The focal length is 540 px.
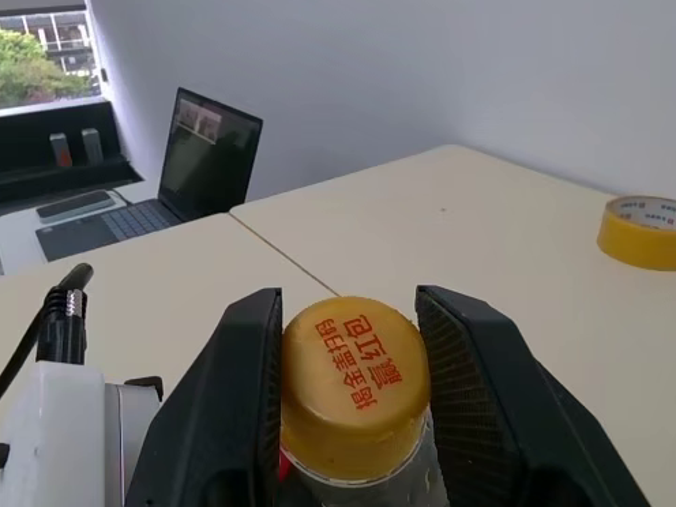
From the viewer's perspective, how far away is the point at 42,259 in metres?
0.764

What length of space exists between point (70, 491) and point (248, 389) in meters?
0.049

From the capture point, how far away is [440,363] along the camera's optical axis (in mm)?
89

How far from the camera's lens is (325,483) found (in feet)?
0.342

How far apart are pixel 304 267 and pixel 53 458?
403 mm

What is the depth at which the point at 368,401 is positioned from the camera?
8.3cm

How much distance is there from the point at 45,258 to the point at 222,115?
13.50 inches

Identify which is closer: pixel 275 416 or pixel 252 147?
pixel 275 416

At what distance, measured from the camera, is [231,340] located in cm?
7.6

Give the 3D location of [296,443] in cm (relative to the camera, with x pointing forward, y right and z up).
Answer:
(8.9, -0.7, -3.2)

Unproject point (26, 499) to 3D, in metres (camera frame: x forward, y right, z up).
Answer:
(0.087, -0.053, -0.042)

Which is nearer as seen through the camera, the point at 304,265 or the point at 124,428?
the point at 124,428

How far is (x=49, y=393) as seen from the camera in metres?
0.097

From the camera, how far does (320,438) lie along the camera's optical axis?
3.28 inches

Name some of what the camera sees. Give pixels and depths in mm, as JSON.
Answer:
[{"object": "yellow cap", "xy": [353, 368], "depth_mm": 86}]

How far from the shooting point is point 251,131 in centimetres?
74.8

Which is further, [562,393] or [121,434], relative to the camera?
[121,434]

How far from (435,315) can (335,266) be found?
0.401 meters
